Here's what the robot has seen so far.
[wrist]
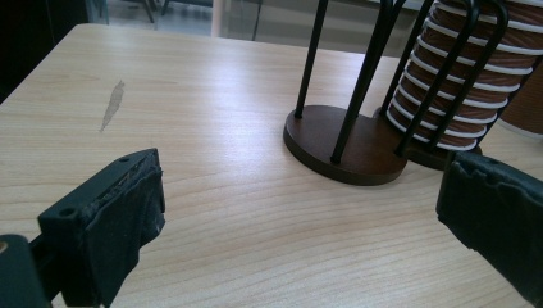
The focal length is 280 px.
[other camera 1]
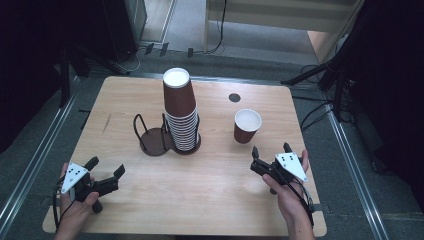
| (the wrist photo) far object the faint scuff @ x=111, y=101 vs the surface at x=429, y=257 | The faint scuff @ x=111, y=101 |
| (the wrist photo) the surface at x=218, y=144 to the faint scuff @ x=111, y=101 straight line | 0.105 metres |
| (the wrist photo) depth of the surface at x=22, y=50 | 0.994 metres |
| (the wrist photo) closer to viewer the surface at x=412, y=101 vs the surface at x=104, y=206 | The surface at x=104, y=206 |
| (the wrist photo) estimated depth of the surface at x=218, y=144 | 0.219 metres |
